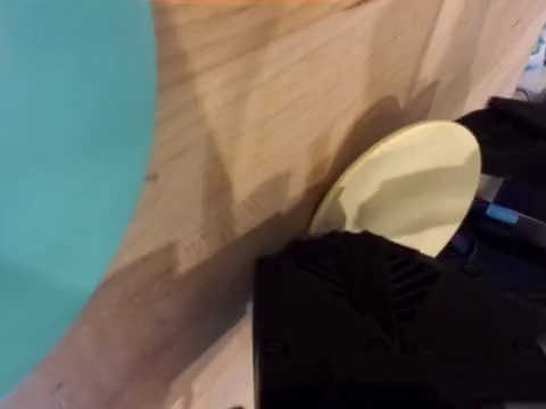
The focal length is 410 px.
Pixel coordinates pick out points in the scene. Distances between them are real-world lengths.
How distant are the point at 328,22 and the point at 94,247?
0.10 meters

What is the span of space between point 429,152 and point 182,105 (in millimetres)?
141

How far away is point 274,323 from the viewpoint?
0.450 ft

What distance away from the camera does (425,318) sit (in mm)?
143

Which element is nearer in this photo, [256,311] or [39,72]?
[39,72]

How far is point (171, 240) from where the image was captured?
0.11 meters

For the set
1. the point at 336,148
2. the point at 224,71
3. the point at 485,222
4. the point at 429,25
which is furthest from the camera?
the point at 485,222

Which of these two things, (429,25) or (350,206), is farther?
(429,25)

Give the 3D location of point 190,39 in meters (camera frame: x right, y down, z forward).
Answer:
(-0.018, -0.036, 0.088)

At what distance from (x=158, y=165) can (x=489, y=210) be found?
2.40m

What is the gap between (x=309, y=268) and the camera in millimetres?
161

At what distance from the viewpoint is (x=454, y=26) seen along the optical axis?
0.859ft

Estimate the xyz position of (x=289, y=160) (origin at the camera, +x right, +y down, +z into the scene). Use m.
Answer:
(0.006, -0.016, 0.151)

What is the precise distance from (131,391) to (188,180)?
0.233 feet

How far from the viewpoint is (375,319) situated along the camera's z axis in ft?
0.47

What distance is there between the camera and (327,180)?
182mm

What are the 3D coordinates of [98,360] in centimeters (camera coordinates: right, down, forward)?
(-4.6, 4.1, 10.6)

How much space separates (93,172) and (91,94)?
0.01 meters

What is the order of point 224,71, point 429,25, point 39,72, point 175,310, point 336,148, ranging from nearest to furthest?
point 39,72, point 224,71, point 175,310, point 336,148, point 429,25

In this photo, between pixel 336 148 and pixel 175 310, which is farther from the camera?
pixel 336 148

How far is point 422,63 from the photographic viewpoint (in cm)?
23.9

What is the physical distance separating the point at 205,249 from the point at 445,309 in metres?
0.09

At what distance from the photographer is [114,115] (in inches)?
2.74
